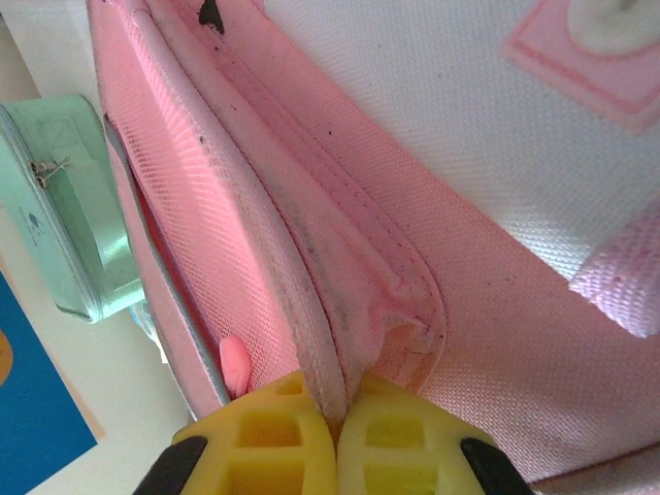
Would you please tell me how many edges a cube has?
A cube has 12 edges.

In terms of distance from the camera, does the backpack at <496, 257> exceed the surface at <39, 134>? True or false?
False

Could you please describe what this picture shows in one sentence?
A gripper with yellow fingers is holding the edge of a pocket on a pink and white fabric bag, with a mint green zipped case on a pale surface behind it.

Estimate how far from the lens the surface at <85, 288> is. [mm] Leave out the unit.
435

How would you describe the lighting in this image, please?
Bright, with some soft shadows.

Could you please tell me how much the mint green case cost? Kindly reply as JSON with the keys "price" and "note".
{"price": null, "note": "The photo doesn't show what the case cost, so I can't tell."}

